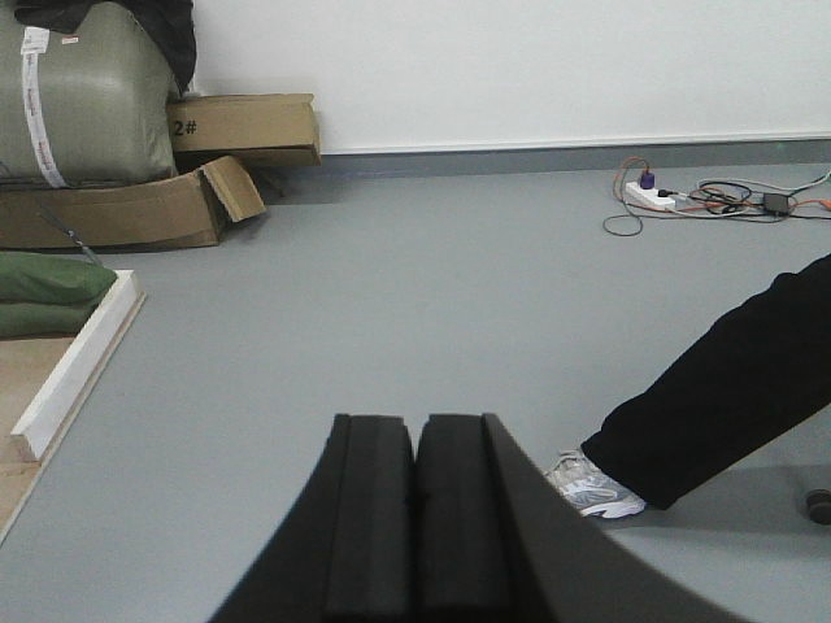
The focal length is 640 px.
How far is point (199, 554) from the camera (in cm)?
114.2
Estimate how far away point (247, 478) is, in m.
1.288
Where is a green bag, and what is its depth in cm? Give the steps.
Location: (49, 295)
Endpoints: (58, 257), (58, 332)
Size in the image = 332 - 257 = 75 px
Actual size ≈ 19.5 cm
Distance from the camera = focal length * actual size / size in the image = 640 * 19.5 / 75 = 166.4 cm
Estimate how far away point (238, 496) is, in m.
1.250
